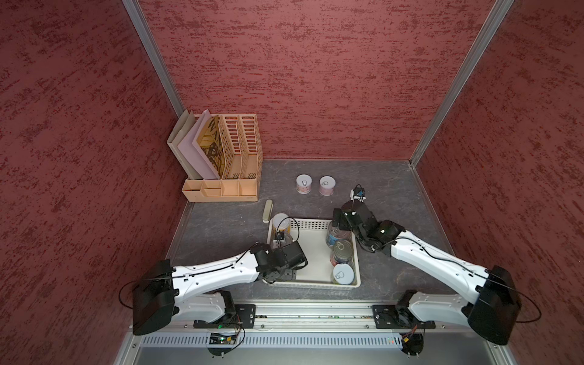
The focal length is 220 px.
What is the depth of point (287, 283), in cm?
78.3
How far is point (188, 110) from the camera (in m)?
1.020
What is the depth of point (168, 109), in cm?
95.1
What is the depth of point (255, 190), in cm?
102.4
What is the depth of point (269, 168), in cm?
120.0
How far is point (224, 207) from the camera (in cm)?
103.1
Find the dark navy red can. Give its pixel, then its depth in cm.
(342, 252), 80.1 cm
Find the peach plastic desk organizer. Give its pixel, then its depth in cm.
(220, 157), 108.0 cm
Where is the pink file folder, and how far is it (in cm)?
(189, 144), 90.3 cm
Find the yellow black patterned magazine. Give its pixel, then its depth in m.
(210, 139), 1.015 m
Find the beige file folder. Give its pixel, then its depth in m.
(190, 172), 0.991 m
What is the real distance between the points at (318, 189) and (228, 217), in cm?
44.1
